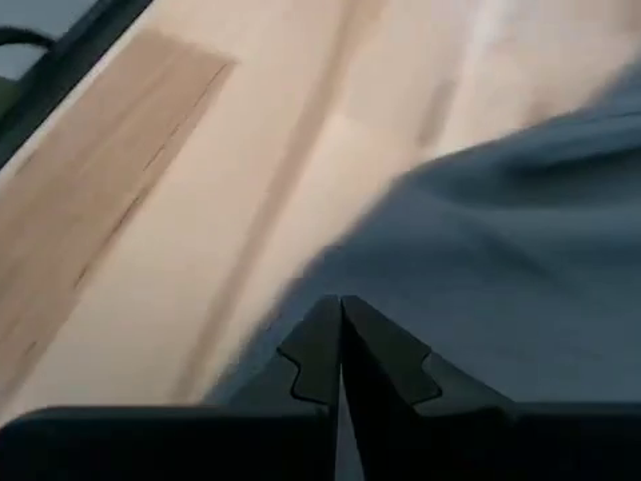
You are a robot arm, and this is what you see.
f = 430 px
Question: Is the spot at pixel 195,23 less than 10 centimeters from the camera?
Answer: no

Question: Is the spot at pixel 411,317 less than 20 centimeters from the camera?
Answer: yes

Question: Is the spot at pixel 458,197 less than 12 centimeters from the camera?
Answer: no

Question: Is the spot at pixel 211,171 less than 20 centimeters from the camera?
Answer: yes

Question: Is the spot at pixel 148,99 less than 7 centimeters from the camera?
Answer: no

Question: Is the spot at pixel 217,334 less than 31 centimeters from the camera?
Answer: yes

Question: Estimate the distance between the camera and the spot at pixel 221,385. Answer in cm. Roughly is fine. Tell me briefly.
Answer: It's about 13 centimeters away.

